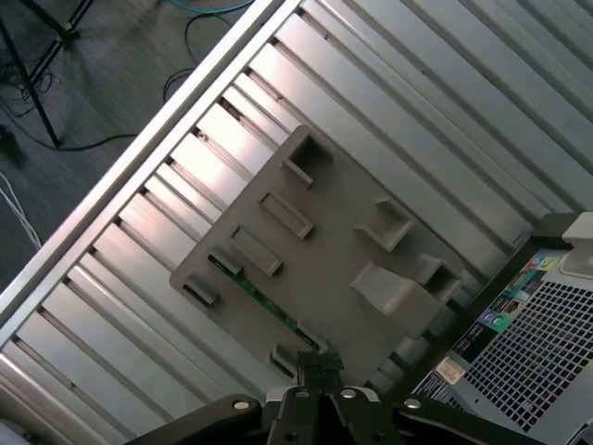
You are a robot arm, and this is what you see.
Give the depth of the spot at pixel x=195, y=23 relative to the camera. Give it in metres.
1.179 m
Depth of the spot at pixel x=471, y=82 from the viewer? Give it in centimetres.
36.8 cm
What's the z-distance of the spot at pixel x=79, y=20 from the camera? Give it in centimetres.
116.8 cm
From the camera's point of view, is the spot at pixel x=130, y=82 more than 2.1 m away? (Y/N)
N
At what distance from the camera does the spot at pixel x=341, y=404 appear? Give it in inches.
4.3 in
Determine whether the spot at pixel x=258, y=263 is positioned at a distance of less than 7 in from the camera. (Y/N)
N
